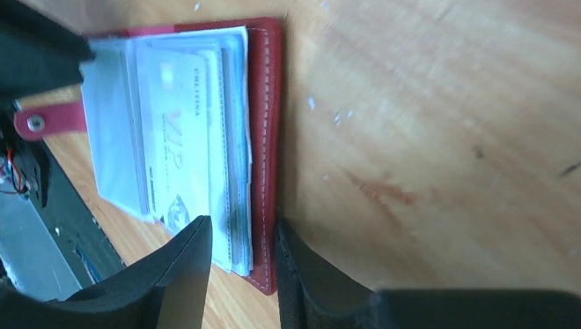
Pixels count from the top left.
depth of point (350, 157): 4.8 in
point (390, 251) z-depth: 4.8 in
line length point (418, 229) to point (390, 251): 0.5 in
